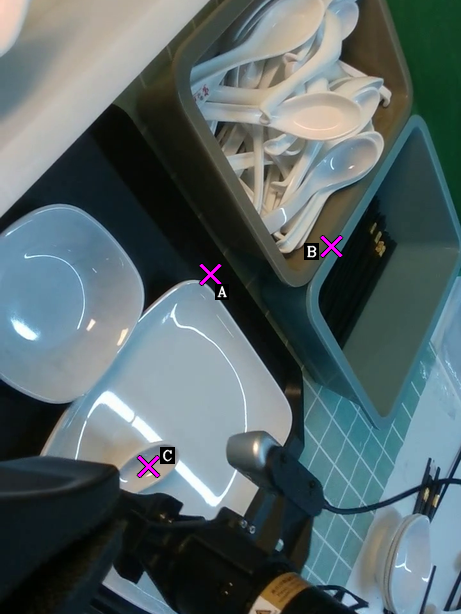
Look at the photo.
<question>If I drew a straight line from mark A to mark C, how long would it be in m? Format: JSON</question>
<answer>{"estimate_m": 0.183}</answer>
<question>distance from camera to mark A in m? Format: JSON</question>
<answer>{"estimate_m": 0.553}</answer>
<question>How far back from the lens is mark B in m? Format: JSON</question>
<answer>{"estimate_m": 0.546}</answer>
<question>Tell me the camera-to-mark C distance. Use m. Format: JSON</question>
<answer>{"estimate_m": 0.485}</answer>
